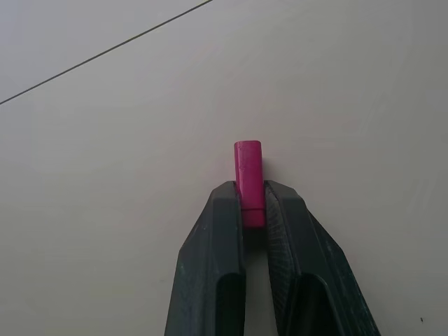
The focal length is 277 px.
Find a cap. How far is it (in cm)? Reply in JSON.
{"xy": [250, 172], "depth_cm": 9.4}
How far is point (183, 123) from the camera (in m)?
0.118
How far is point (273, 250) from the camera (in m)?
0.079
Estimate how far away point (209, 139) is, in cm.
11.4
